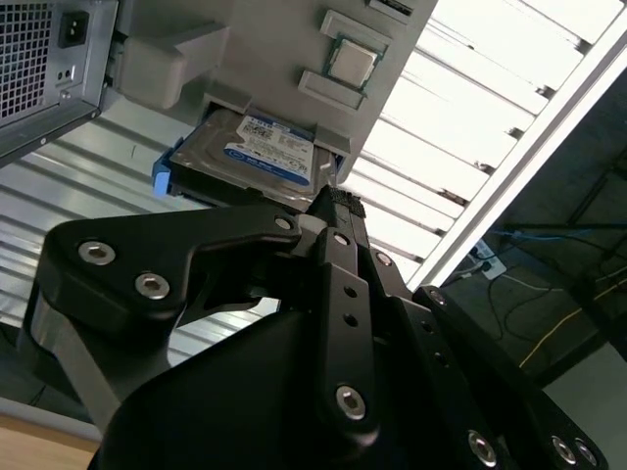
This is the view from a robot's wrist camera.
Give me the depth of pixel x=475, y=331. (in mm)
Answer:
109 millimetres.
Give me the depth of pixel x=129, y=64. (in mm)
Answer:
196 millimetres.
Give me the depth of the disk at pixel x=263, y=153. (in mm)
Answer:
268 millimetres.
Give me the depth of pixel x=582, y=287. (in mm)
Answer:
1421 millimetres.
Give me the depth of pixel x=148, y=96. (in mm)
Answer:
205 millimetres.
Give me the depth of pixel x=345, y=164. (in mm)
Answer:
365 millimetres.
